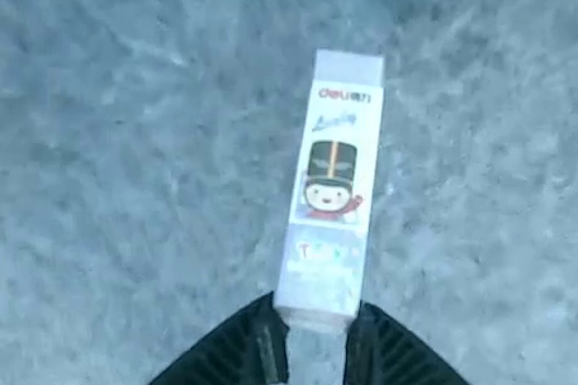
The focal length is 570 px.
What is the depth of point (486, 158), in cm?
15.9
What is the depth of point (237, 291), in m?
0.182
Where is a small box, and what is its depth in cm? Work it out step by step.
Pixel: (320, 288)
Edge pixels: (312, 329), (357, 55)
Size in the image = sqrt((357 - 312)**2 + (329 - 55)**2) = 278 px
True size ~ 6.0 cm
Depth = focal length * true size / size in the image = 570 * 6.0 / 278 = 12.3 cm
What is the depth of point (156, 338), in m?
0.191
